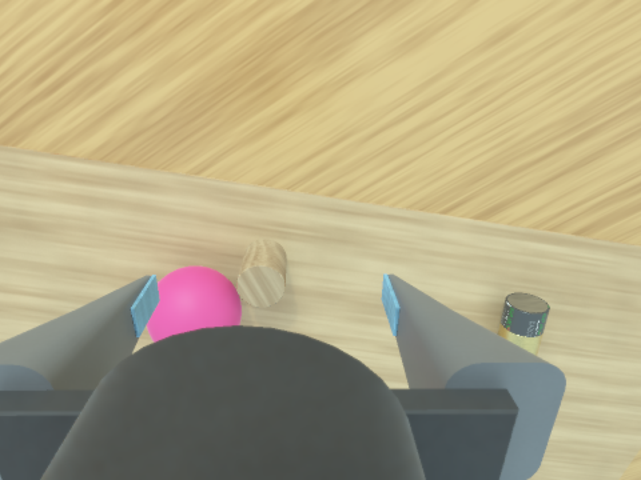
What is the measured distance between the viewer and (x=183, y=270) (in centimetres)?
24.6

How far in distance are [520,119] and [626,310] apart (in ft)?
0.533

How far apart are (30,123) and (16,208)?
55 millimetres

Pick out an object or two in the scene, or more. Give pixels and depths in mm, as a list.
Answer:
- cylinder (262, 274): 237 mm
- ball (194, 302): 230 mm
- battery (524, 320): 274 mm

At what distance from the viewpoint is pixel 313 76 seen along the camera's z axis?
23.3cm

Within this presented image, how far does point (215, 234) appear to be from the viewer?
26.6 cm

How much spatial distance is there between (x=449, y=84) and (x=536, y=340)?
0.557 ft

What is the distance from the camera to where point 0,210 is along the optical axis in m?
0.252

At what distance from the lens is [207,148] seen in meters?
0.246

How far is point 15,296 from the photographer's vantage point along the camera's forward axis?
0.277 m

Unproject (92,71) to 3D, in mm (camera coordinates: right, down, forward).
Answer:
(-124, -92, 225)

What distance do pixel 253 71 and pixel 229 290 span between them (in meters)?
0.124

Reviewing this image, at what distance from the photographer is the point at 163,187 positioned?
25.1 centimetres

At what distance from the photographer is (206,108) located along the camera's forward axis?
0.777 feet

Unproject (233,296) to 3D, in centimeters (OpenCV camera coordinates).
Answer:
(-5.2, 3.3, 24.8)
